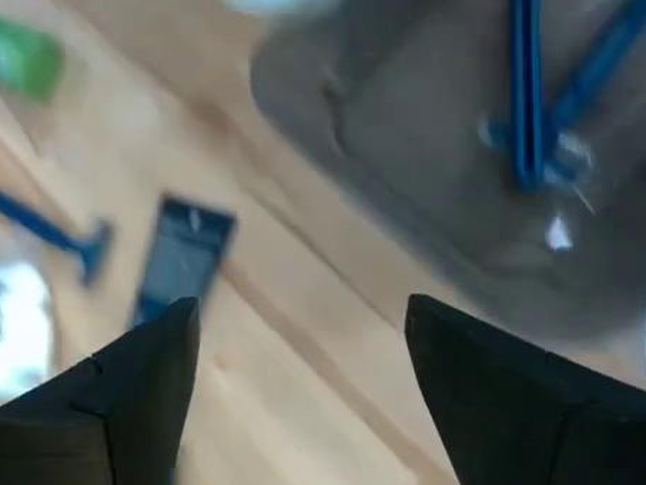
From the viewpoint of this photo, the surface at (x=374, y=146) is 22.5 cm away.
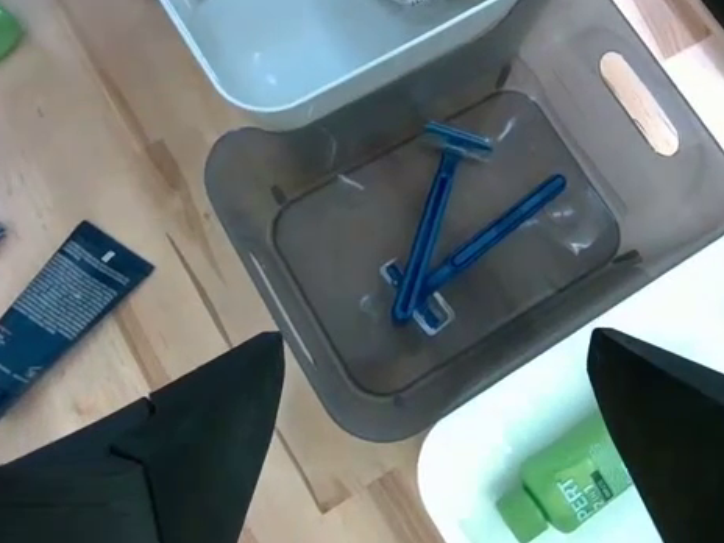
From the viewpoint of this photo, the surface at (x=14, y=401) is 25.1 cm away.
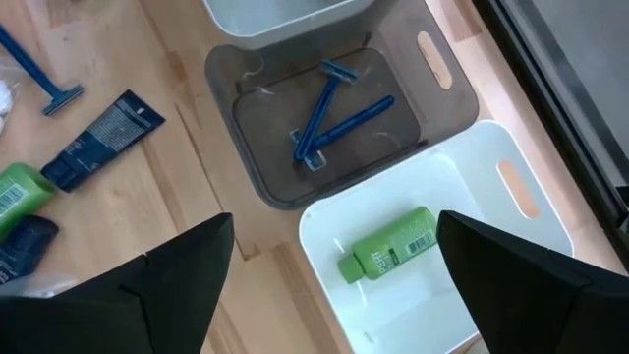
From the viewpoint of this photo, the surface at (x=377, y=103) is 32.6 cm away.
